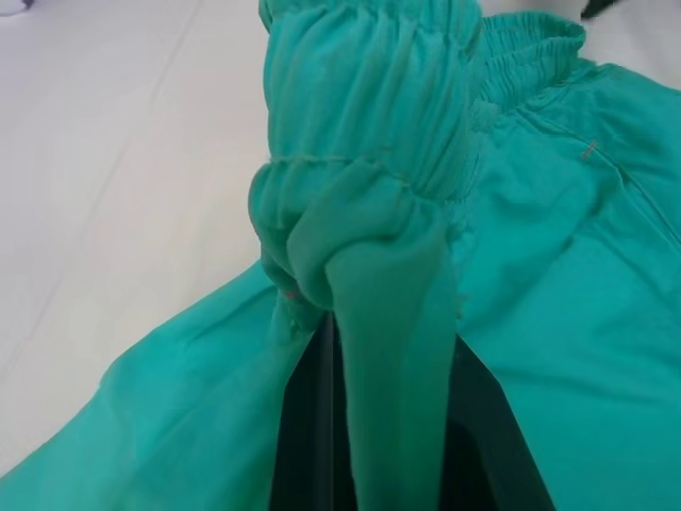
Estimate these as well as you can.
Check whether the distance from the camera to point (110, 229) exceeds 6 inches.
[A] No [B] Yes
B
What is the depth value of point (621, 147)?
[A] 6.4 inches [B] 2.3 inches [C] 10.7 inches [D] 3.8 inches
A
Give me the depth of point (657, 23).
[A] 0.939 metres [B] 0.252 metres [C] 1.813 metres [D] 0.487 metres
B
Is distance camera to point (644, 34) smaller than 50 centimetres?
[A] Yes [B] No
A
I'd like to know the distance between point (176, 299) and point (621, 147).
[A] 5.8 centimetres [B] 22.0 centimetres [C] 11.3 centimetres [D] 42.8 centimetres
B
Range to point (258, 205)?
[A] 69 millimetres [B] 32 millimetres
A
